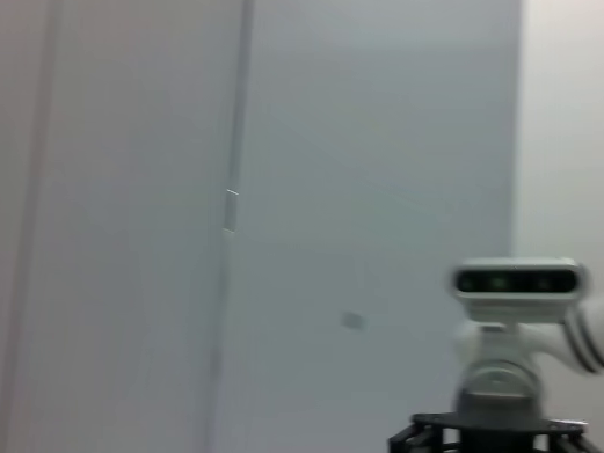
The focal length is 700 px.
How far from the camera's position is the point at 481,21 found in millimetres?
1038

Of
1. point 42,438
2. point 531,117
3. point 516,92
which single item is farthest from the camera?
point 531,117

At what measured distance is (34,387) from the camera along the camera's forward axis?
0.702 m

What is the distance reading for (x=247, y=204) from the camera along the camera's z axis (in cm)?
111.0

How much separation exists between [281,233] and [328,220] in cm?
7.8

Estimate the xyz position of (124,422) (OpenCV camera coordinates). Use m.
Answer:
(-0.218, 0.241, 0.859)

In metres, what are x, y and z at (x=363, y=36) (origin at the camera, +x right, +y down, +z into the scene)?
(0.093, -0.291, 1.093)

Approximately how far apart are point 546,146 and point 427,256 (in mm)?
880

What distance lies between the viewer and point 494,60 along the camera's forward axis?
102.5cm

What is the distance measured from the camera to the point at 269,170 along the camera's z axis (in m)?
1.108

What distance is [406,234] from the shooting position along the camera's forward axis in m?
1.028

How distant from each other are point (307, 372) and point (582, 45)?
119.5 cm

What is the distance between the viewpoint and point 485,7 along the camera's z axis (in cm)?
104.0

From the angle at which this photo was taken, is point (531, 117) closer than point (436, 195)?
No

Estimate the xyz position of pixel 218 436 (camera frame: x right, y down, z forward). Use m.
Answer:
(-0.127, 0.319, 1.065)

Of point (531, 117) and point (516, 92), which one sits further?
point (531, 117)

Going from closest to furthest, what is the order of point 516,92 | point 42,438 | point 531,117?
point 42,438, point 516,92, point 531,117

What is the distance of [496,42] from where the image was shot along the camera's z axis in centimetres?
102.8

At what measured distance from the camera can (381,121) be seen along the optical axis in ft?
3.490

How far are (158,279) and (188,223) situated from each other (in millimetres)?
109

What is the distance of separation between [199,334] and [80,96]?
0.415 m

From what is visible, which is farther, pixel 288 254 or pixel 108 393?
pixel 288 254

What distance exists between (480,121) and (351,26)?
25.1 cm
